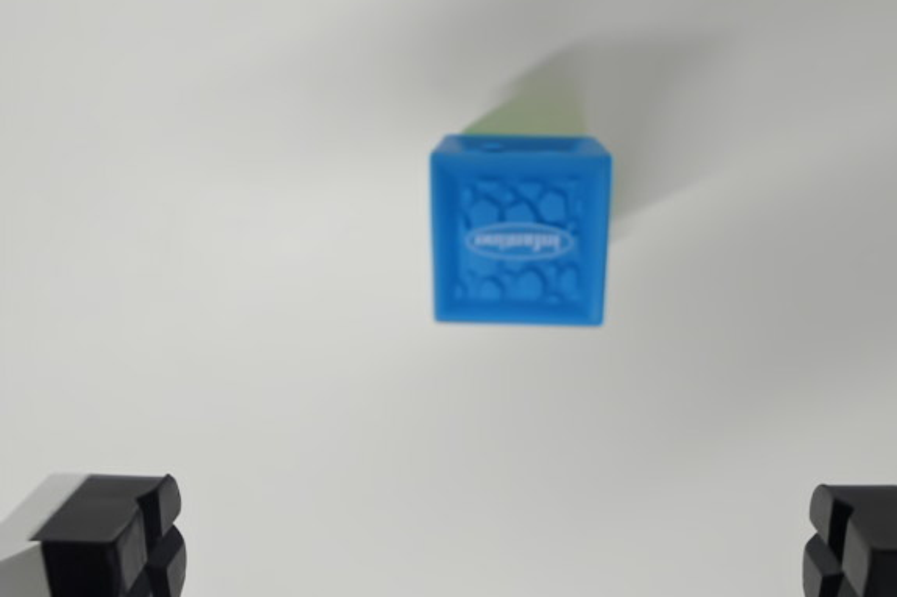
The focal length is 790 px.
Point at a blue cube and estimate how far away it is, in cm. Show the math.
Position in the image: (521, 203)
Opposite edges: (432, 227), (607, 232)
Apparent size = √((607 − 432)² + (232 − 227)²) = 175 px
Actual size ≈ 5.2 cm
Distance = focal length × actual size ÷ apparent size = 790 × 5.2 ÷ 175 = 23.5 cm
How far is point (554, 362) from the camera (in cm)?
36.1
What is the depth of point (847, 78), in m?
0.321
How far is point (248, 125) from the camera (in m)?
0.330
